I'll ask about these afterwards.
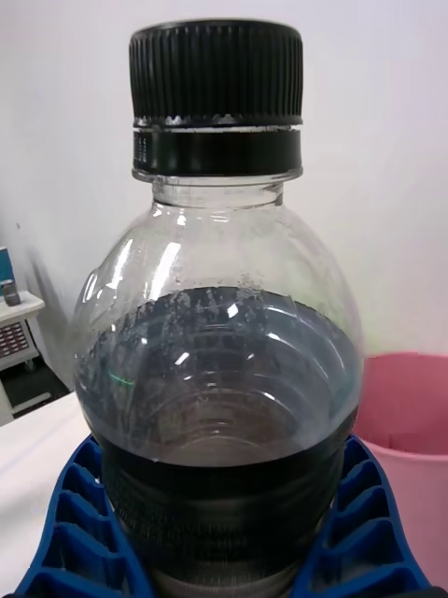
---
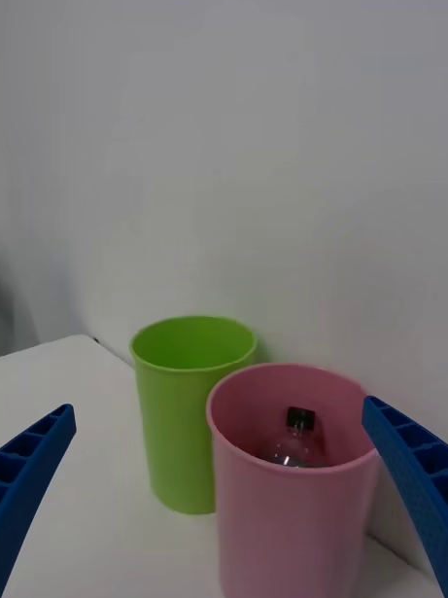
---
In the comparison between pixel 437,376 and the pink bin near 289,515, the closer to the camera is the pink bin near 289,515.
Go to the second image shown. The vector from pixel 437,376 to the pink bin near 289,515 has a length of 19.8 centimetres.
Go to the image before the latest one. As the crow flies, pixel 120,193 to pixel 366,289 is 68.1 centimetres.
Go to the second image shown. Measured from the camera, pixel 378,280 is 39.4 centimetres away.
